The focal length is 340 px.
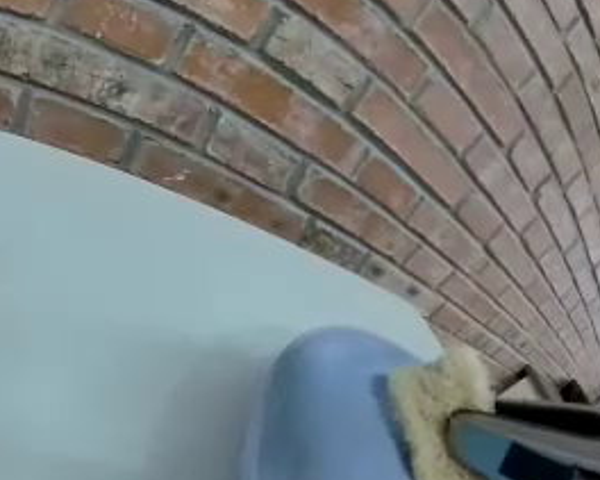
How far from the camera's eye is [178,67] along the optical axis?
1.111ft

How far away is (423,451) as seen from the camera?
0.171 metres

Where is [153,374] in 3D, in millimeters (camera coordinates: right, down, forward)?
(-73, 64, 151)

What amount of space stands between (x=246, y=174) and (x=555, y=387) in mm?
1492

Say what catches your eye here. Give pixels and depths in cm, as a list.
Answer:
- plate (328, 449): 14.9 cm

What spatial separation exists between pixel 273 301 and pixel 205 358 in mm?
96

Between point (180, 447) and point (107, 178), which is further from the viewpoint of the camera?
point (107, 178)

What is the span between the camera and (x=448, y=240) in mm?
585

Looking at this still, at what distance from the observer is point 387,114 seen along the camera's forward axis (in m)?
0.434

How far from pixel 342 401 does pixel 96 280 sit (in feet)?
0.504

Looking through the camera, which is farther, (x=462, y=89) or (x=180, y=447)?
(x=462, y=89)

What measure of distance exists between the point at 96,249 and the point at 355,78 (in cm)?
33.5

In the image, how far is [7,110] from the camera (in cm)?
29.1

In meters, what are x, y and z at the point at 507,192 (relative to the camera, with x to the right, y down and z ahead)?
(0.343, -0.093, 0.563)

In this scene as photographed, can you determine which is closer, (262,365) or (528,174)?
(262,365)

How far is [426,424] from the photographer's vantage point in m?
0.180

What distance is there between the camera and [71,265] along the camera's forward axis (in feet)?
0.554

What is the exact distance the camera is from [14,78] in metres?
0.281
